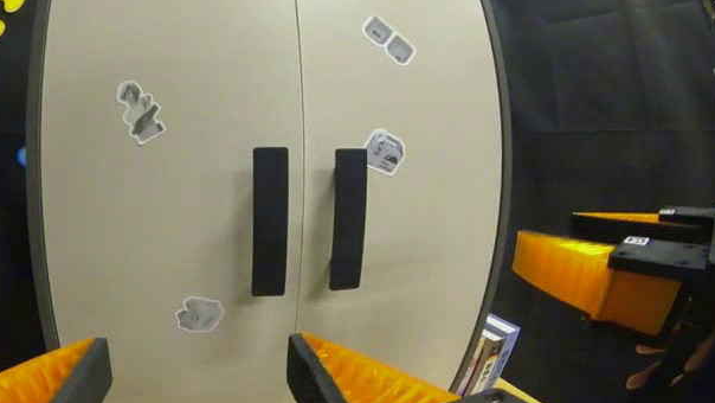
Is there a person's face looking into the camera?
No, there isn't.

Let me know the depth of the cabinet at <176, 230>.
30.2 centimetres.

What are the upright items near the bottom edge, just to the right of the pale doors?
Books

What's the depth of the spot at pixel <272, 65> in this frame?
31.5 centimetres.

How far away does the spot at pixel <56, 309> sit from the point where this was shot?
26.8 centimetres.

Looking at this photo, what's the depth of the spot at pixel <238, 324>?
33.7 centimetres.

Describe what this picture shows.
A pale two-door cabinet with black handles and a few grey stickers stands in front of a robot's orange gripper fingers, with dark cloth and some books off to the right.

